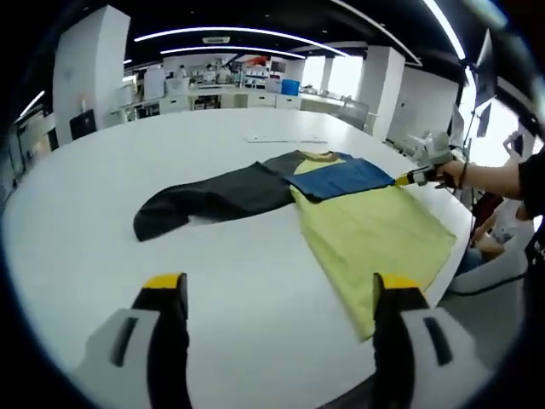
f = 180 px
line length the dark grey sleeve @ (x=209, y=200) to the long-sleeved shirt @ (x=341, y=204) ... 23 cm.
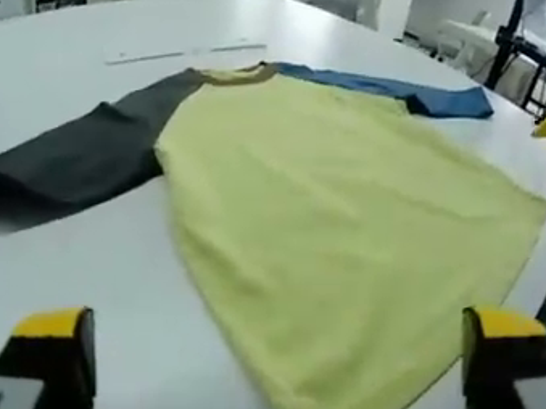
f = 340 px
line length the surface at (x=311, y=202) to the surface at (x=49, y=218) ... 21 cm.
